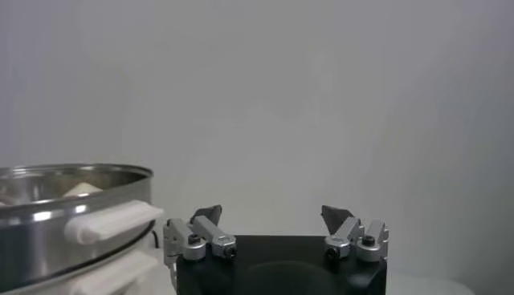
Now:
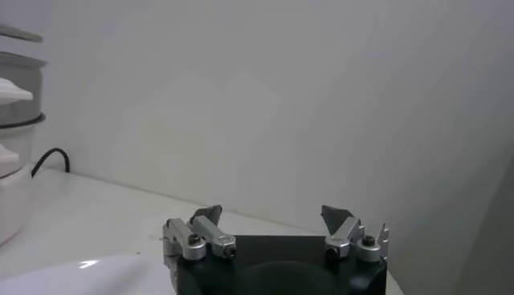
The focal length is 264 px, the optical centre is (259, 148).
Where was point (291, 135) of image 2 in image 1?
[354, 183]
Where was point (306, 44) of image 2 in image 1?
[352, 99]
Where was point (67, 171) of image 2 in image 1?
[157, 246]
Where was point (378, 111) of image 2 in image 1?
[436, 146]
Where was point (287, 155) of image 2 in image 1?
[354, 202]
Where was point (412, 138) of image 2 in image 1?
[479, 165]
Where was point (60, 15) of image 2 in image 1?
[137, 117]
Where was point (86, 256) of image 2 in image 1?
out of view
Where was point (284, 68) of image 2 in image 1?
[336, 124]
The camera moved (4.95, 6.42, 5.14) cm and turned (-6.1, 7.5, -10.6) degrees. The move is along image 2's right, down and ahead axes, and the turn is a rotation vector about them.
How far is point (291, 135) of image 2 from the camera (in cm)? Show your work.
In image 1: (354, 183)
Lens distortion: small
Corrected for the turn = (354, 183) rotated by (6.1, -7.5, 10.6) degrees = (311, 167)
Parallax in y = 167 - 135 = 32 px
Pixels from centre = 167 - 148 = 19 px
Depth = (focal length * move down - pixels from centre * move ahead) / parallax = (264 * 6.42 - 19 * 5.14) / 32 = (1694.88 - 97.66) / 32 = 1597.22 / 32 = 49.9 cm
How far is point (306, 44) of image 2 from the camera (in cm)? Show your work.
In image 1: (352, 99)
Lens distortion: small
Corrected for the turn = (352, 99) rotated by (6.1, -7.5, 10.6) degrees = (326, 87)
Parallax in y = 87 - 44 = 43 px
Pixels from centre = 87 - 148 = -61 px
Depth = (focal length * move down - pixels from centre * move ahead) / parallax = (264 * 6.42 - (-61) * 5.14) / 43 = (1694.88 - (-313.54)) / 43 = 2008.42 / 43 = 46.7 cm
